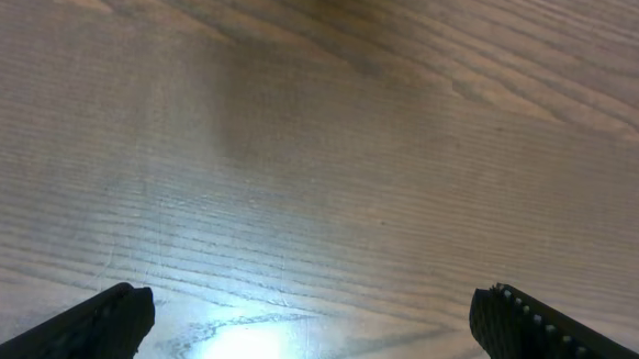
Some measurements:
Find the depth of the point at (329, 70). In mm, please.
That's 254mm.
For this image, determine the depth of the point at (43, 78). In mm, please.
218mm, roughly.
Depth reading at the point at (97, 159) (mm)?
228mm or so.
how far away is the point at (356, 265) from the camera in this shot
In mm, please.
About 267mm from the camera.
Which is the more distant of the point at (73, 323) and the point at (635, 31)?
That would be the point at (635, 31).
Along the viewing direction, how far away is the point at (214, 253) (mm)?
246mm from the camera.
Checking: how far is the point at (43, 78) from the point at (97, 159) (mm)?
I get 59mm.
